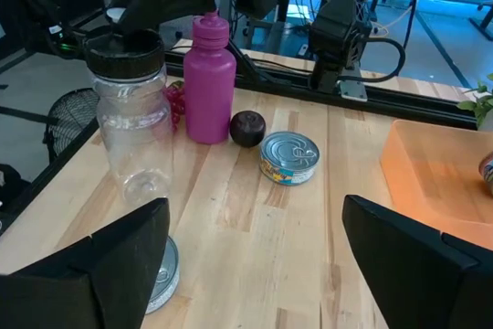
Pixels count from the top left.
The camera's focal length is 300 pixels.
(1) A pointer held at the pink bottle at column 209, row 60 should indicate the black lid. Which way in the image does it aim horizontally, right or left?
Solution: left
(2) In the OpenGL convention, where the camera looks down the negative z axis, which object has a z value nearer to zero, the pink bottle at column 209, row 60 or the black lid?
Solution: the black lid
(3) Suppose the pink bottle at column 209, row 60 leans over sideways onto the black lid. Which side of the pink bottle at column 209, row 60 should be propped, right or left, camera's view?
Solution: left
